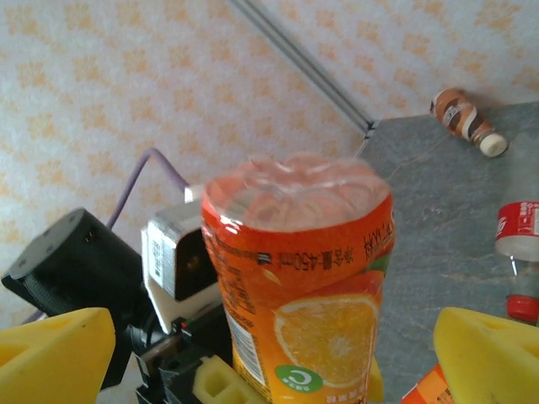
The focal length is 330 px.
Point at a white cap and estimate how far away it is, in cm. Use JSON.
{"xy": [493, 145], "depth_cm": 49.4}
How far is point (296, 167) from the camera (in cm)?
11.3
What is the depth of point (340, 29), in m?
0.66
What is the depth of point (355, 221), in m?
0.09
